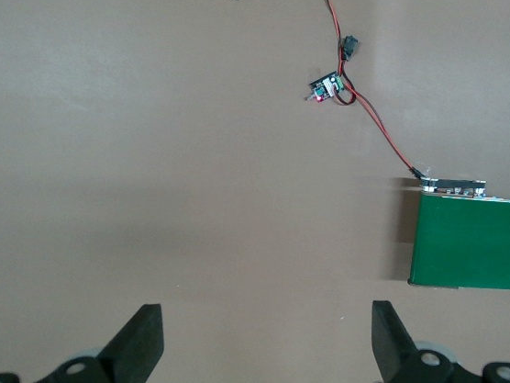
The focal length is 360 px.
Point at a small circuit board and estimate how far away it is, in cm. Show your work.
Pixel: (327, 86)
Edge pixels: (308, 96), (341, 80)
Size in the image = √((341 − 308)² + (96 − 80)²) = 37 px
True size ≈ 6.1 cm
Distance = focal length × true size / size in the image = 360 × 6.1 / 37 = 59.4 cm
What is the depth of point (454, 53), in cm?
60.7
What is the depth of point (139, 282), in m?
0.633
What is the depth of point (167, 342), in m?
0.649
